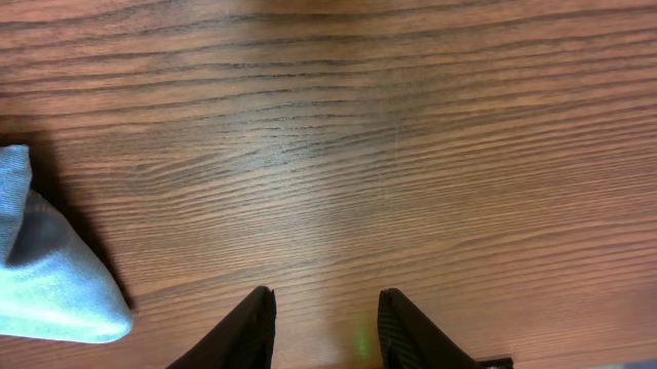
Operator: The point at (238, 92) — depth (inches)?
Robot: 5.6
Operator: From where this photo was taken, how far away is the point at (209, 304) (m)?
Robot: 0.240
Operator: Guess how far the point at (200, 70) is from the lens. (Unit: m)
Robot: 0.134
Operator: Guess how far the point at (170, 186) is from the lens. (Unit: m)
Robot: 0.170
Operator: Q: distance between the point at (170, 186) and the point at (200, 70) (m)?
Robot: 0.066
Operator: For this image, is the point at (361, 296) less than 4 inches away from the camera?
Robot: No.
